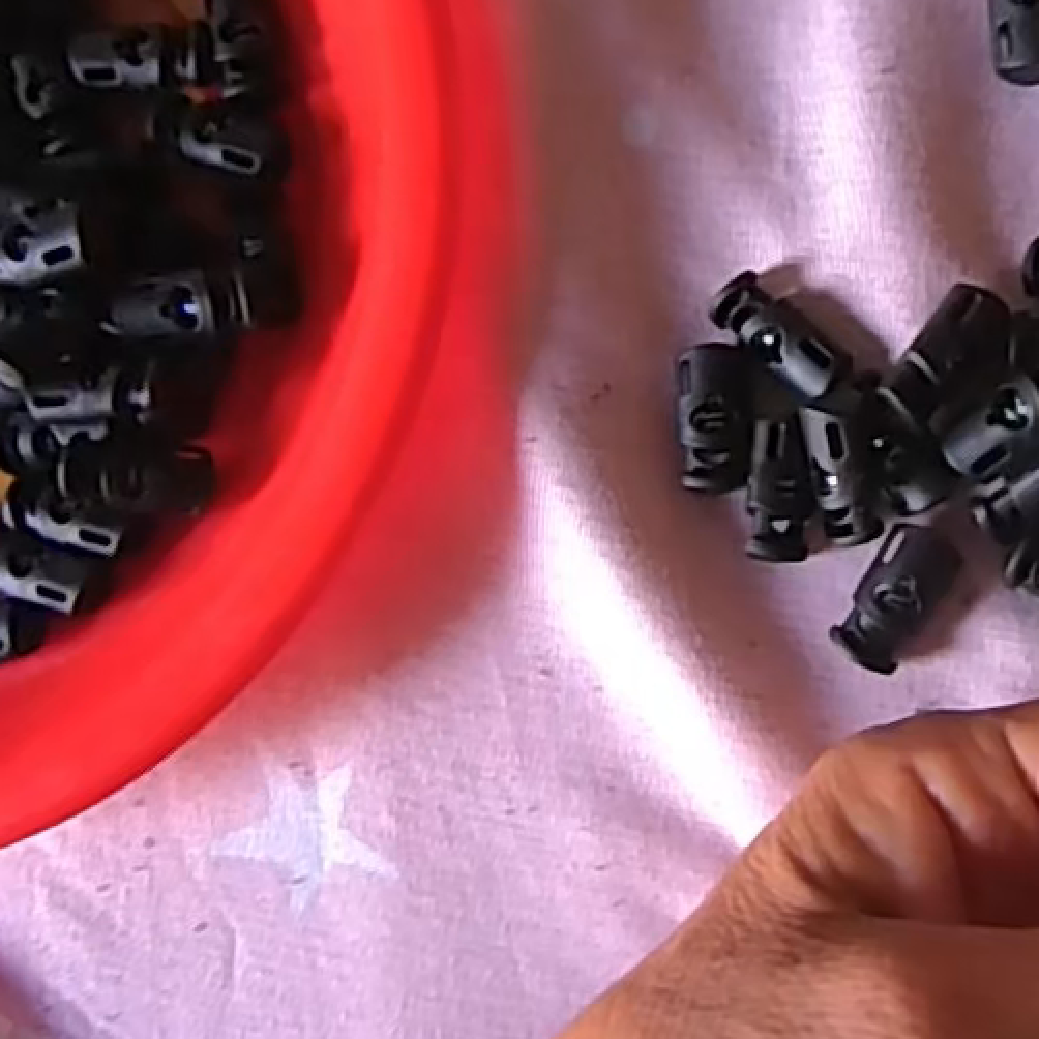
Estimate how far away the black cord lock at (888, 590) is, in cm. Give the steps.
Edge pixels: (939, 529), (857, 664)
True span ≈ 2.9 cm
Apparent span = √((939 − 857)² + (664 − 529)²) = 158 px
Focal length ≈ 1180 px
Distance from the camera = focal length × true span ÷ apparent span = 1180 × 2.9 ÷ 158 = 21.7 cm
